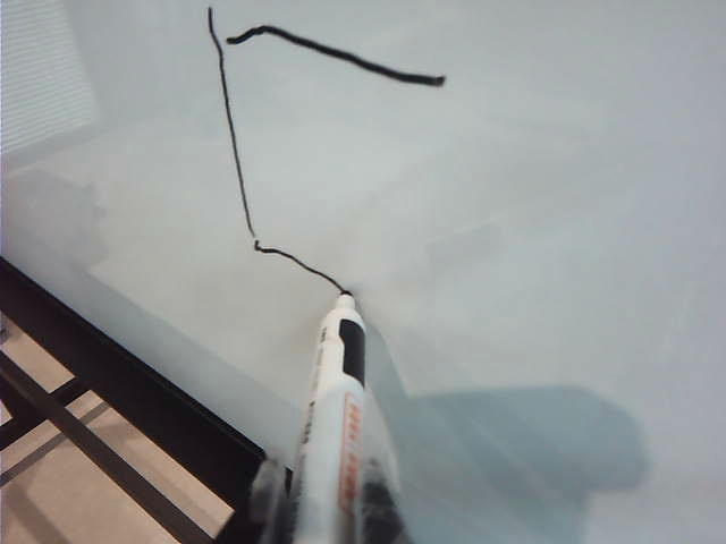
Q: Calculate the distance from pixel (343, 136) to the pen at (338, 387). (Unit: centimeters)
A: Around 7.2 centimeters.
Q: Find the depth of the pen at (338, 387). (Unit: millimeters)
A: Close to 123 millimeters.
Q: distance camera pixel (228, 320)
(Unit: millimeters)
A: Looks like 261 millimeters.
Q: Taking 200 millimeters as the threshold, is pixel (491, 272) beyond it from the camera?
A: no
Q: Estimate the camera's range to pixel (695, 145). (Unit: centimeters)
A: 9.6 centimeters, roughly.
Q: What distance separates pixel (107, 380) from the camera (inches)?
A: Somewhere near 15.3 inches.
